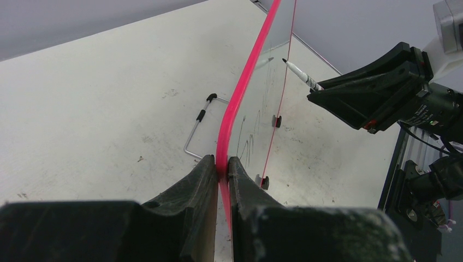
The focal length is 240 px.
How far off is the marker seen at column 303, row 76 from whoever took this picture (inches)? No need to be exact. Digits only.
Answer:
13
Which direction, left or right, aligns the end effector with the marker seen at column 303, row 76?
Answer:
right
